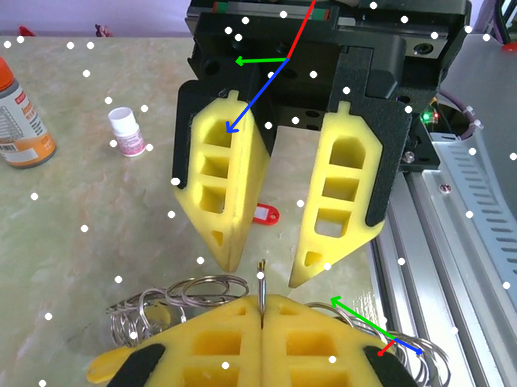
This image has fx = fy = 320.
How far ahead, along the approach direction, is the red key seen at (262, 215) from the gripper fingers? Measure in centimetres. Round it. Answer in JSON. {"estimate_cm": 18}
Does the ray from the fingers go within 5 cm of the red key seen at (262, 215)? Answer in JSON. {"estimate": false}
